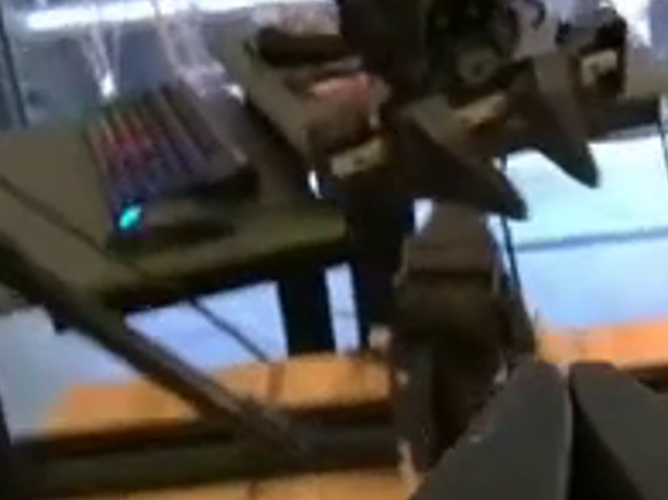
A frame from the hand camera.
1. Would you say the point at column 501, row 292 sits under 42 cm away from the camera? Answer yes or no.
No.
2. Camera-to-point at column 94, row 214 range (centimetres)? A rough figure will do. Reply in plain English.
It's about 124 cm away.
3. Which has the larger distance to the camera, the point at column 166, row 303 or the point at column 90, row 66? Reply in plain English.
The point at column 90, row 66 is the more distant one.
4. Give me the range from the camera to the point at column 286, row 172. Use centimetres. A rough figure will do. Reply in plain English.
Close to 124 cm.
